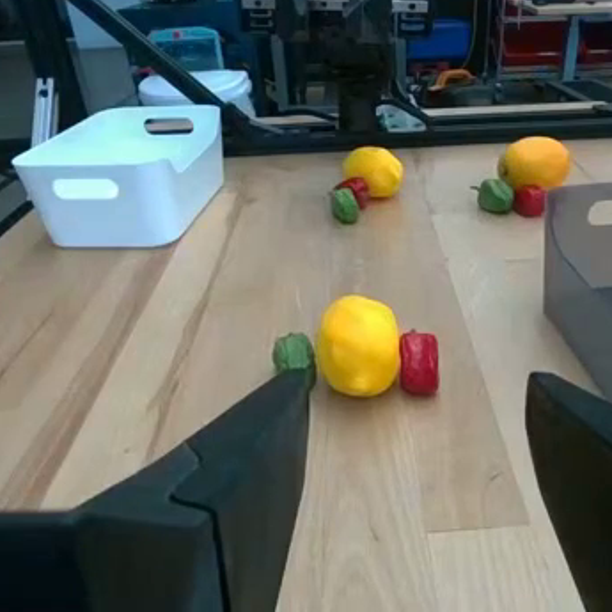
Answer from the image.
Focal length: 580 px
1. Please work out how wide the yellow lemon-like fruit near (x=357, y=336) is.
4.6 cm
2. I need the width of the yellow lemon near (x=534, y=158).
4.9 cm
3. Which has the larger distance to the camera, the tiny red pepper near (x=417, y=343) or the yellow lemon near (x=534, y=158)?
the yellow lemon
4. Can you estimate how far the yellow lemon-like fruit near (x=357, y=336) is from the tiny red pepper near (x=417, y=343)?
4.2 cm
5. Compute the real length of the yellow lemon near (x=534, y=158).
6.9 cm
